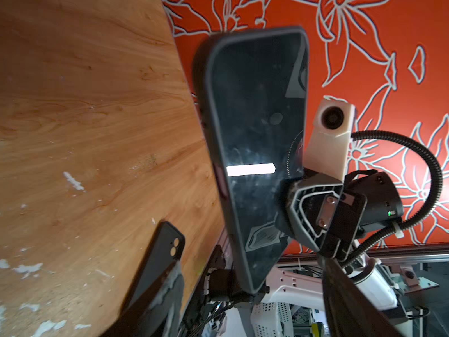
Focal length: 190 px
end effector aim correction toward the phone case located at [206, 101]: Left: 1.4 cm, up: 7.6 cm
